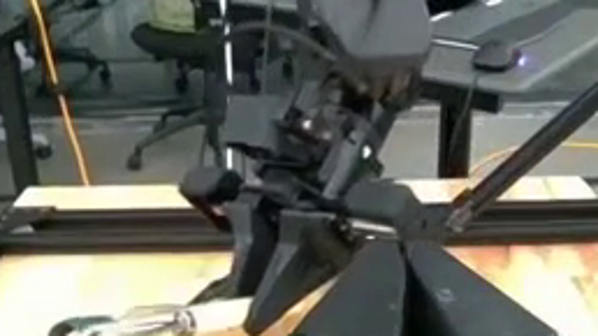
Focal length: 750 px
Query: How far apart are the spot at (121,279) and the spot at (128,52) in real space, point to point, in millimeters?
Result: Approximately 2968 millimeters.
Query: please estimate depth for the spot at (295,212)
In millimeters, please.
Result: It's about 487 millimeters away.
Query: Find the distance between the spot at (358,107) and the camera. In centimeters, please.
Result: Close to 49.7 centimeters.
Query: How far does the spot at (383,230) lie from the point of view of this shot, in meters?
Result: Around 0.484 meters.
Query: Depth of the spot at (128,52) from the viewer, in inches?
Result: Estimated at 142.6 inches.
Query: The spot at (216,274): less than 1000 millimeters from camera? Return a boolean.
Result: True
